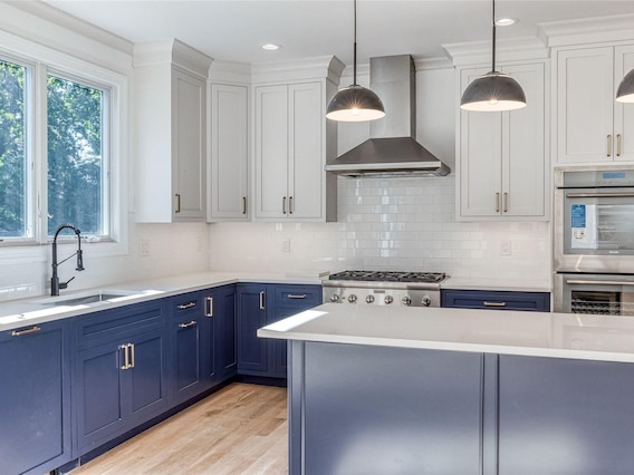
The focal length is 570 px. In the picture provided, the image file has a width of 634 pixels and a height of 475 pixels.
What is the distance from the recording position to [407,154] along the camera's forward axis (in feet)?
13.9

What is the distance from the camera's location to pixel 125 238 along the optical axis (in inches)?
165

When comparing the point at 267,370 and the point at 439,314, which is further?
the point at 267,370

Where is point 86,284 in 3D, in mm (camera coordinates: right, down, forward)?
(-1541, 317, 3819)

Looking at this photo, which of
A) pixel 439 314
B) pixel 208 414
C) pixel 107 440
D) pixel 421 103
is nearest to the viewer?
pixel 439 314

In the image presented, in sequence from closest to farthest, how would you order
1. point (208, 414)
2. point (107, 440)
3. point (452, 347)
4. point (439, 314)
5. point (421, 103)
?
point (452, 347)
point (439, 314)
point (107, 440)
point (208, 414)
point (421, 103)

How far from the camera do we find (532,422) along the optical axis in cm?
211

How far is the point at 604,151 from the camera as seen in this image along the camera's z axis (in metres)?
3.77

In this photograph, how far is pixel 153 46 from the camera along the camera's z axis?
4174mm

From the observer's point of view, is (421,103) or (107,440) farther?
(421,103)

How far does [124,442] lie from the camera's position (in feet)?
11.2

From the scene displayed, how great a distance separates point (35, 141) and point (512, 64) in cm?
328

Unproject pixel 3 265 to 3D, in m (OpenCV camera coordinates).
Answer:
(-1.77, 0.16, 3.23)

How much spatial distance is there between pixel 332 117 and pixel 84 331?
1.73m

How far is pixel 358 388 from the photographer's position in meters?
2.32

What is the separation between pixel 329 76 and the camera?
15.3 ft

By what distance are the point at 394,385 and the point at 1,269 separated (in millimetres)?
2328

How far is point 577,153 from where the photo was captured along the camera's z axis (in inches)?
151

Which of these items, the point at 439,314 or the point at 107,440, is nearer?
the point at 439,314

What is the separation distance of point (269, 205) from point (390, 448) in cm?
284

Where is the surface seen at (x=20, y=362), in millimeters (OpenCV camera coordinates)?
(-1388, 588, 2677)

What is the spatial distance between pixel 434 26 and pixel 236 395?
3.04 m

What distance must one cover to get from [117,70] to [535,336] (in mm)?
3374
